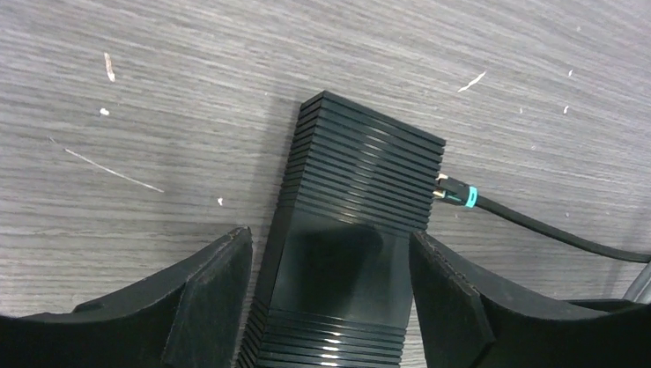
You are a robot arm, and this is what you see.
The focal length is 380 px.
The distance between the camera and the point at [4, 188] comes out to 0.135 m.
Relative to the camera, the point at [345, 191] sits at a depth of 0.157 m.
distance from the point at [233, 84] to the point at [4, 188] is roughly 0.091 m
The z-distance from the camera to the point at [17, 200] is 0.136 m.
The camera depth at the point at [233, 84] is 0.168 m.
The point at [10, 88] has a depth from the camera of 0.137 m.
